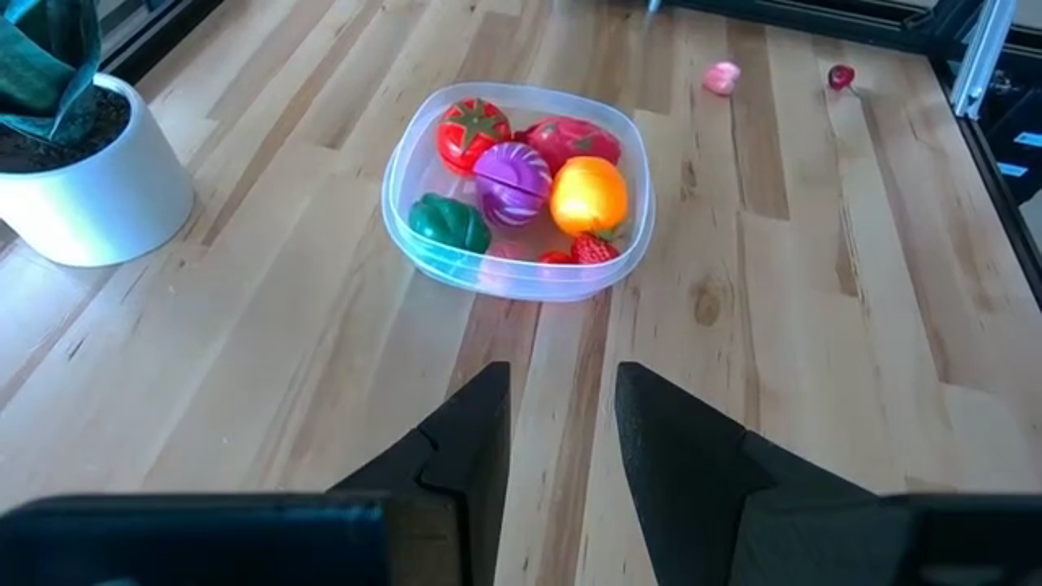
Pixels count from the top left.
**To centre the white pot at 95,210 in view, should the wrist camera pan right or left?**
left

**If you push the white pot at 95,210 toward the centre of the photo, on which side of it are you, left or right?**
left

